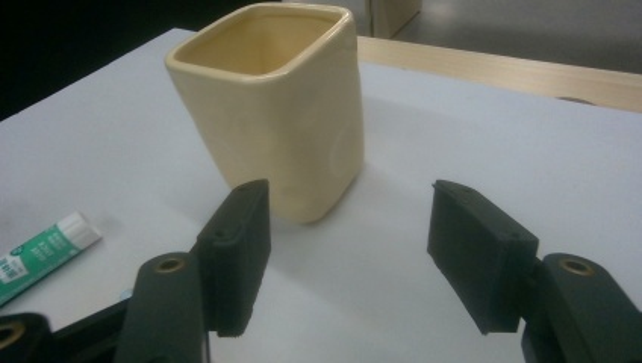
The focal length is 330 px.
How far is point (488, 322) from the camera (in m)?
0.074
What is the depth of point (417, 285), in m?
0.184
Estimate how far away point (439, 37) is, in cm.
173.0
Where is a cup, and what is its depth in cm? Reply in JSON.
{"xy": [239, 88], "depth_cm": 14.5}
